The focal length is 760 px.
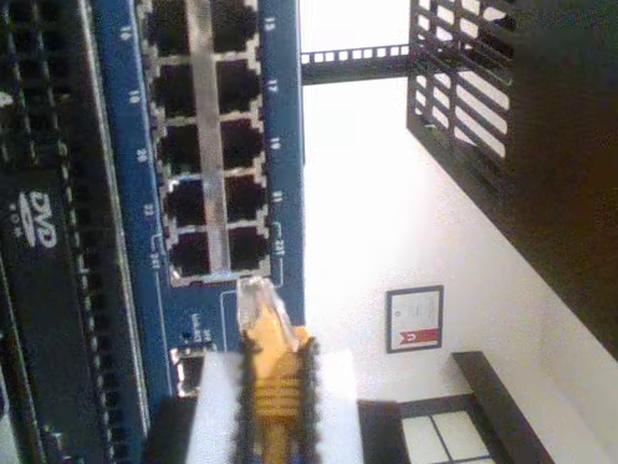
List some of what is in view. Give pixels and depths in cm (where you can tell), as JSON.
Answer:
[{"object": "blue switch", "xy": [282, 96], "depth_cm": 17.4}, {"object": "cable", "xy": [274, 376]}]

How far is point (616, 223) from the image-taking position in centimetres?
33.5

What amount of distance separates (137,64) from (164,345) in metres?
0.07

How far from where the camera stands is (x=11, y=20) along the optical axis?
5.70 inches

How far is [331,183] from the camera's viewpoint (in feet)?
11.98

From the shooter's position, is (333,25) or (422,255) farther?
(422,255)

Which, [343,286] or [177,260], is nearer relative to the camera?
[177,260]

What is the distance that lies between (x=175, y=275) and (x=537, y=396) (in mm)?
4287

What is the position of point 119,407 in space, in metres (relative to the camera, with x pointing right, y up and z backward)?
(-0.048, -0.044, -0.193)

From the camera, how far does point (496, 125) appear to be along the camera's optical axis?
46.3 cm

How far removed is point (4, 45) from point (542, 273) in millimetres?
329

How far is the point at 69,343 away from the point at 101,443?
0.03 m

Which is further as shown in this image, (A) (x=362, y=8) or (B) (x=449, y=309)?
(B) (x=449, y=309)

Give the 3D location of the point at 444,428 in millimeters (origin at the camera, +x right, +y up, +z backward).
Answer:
(699, -1015, -4002)

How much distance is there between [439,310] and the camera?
4226mm

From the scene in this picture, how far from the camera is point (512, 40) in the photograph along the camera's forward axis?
41.4 cm

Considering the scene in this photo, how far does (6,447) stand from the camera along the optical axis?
0.19 m

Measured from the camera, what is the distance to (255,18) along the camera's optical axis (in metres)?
0.17
